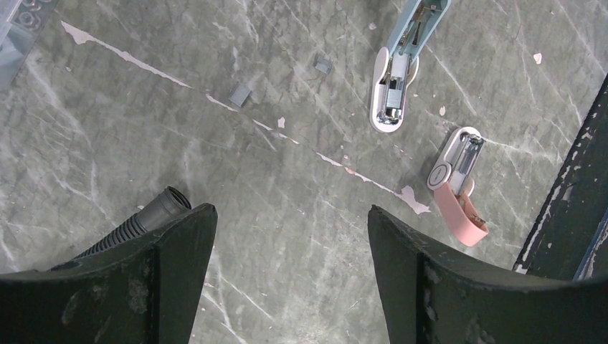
Question: Give me the range from the camera to the spot at (x=105, y=38). No need to be exact.
Answer: 23 cm

Question: Pick the nearer of the spot at (x=357, y=192) and the spot at (x=511, y=296).
Answer: the spot at (x=511, y=296)

Question: camera to the spot at (x=189, y=139) distance pls
No need to be exact.
Answer: 24 cm

Question: Between the spot at (x=204, y=137) and the spot at (x=418, y=289), which is nearer the lens?
Answer: the spot at (x=418, y=289)

Question: If I'm looking through this camera, how far away is the spot at (x=546, y=262)? No need to be exact.
Answer: 29 cm

